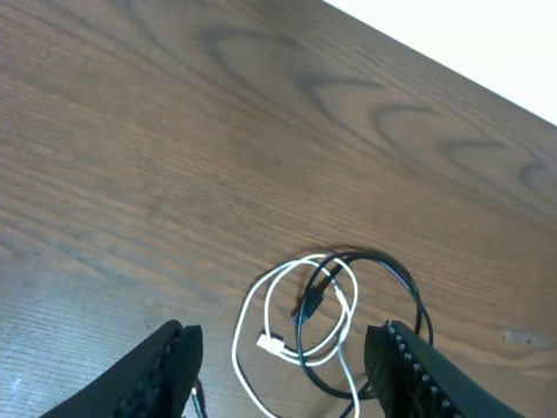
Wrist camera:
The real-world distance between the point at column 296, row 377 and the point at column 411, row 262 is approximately 7 in.
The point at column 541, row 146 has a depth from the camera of 21 in.
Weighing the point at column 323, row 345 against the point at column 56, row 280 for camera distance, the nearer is the point at column 56, row 280.
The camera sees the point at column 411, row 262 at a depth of 17 in.
